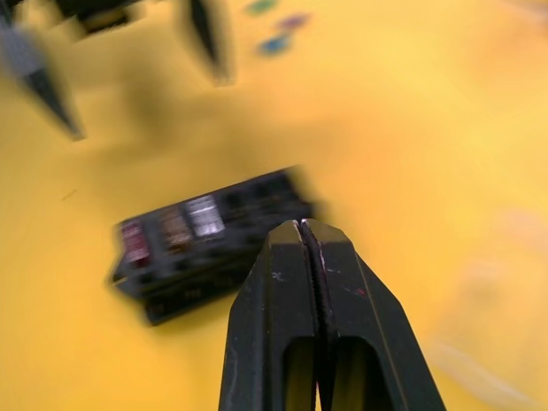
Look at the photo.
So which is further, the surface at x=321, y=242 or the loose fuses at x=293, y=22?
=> That's the loose fuses at x=293, y=22.
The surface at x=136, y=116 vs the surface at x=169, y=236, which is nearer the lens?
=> The surface at x=169, y=236 sits closer.
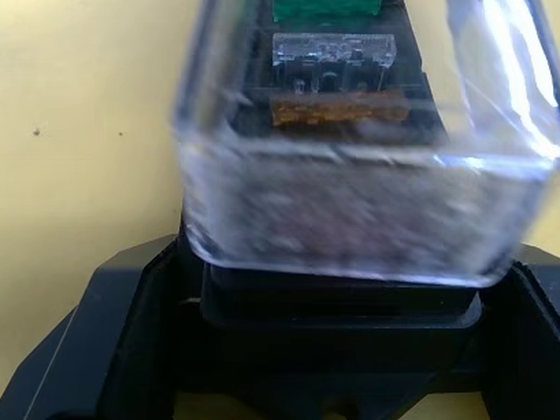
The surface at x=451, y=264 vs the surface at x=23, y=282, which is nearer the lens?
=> The surface at x=451, y=264 sits closer.
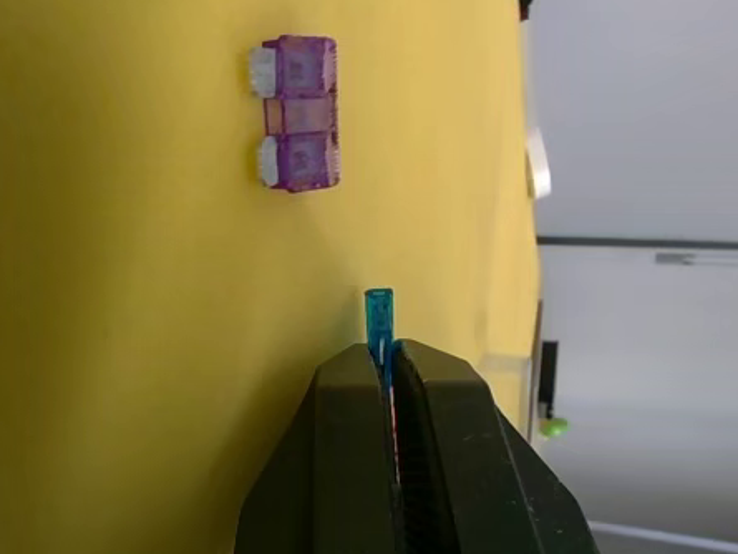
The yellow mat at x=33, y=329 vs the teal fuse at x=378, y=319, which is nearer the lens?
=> The yellow mat sits closer.
